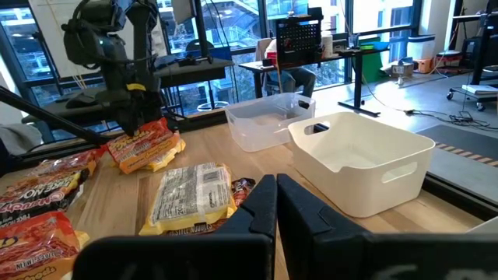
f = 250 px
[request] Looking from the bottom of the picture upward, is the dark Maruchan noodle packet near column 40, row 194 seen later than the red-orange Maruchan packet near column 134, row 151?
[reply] no
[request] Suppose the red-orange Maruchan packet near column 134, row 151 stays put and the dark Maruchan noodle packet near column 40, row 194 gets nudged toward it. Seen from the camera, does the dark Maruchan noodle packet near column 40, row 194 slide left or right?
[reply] right
